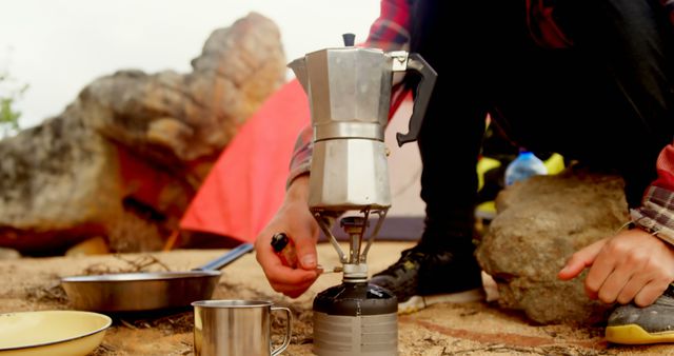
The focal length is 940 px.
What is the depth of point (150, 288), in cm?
142.7
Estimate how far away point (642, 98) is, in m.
1.381
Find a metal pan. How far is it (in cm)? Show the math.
Position in the image: (147, 288)
Opposite edges: (70, 300), (251, 250)
Size in pixels = √((251 - 70)² + (300 - 250)²) = 188 px
Physical size ≈ 28.6 cm
Depth = focal length × physical size / size in pixels = 940 × 28.6 / 188 = 143.0 cm
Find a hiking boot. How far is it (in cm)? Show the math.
Position in the image: (431, 278)
Opposite edges: (370, 280), (481, 277)
Size in pixels = √((481 - 370)² + (280 - 277)²) = 111 px
Physical size ≈ 19.6 cm
Depth = focal length × physical size / size in pixels = 940 × 19.6 / 111 = 166.0 cm
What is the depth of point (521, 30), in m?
1.581
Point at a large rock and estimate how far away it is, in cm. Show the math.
Position in the image: (550, 242)
Opposite edges: (519, 309), (583, 171)
Size in pixels = √((583 - 519)² + (309 - 171)²) = 152 px
Physical size ≈ 25.1 cm
Depth = focal length × physical size / size in pixels = 940 × 25.1 / 152 = 155.2 cm
